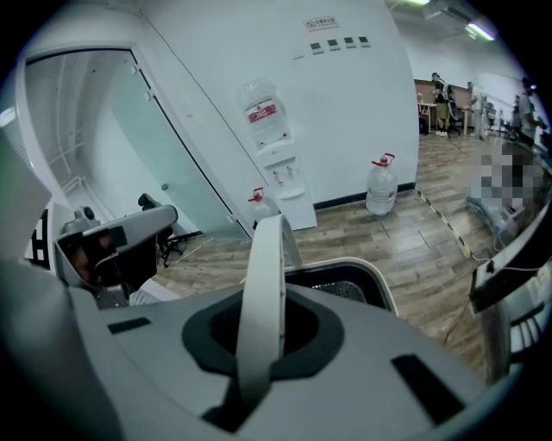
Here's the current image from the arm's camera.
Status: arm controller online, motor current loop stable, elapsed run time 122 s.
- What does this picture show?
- A wide-angle view of an indoor room with a wood-look floor, a water dispenser and large water bottles by a white wall, a glass door on the left, and people in the background on the right.
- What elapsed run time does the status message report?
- 122 s
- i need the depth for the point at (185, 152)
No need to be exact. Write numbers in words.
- eighty-seven centimetres
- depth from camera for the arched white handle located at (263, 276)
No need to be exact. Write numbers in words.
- eight centimetres
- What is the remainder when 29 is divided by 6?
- The remainder is 5.
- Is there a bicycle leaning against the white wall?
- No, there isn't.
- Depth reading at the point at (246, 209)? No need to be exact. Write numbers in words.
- one hundred forty-two centimetres
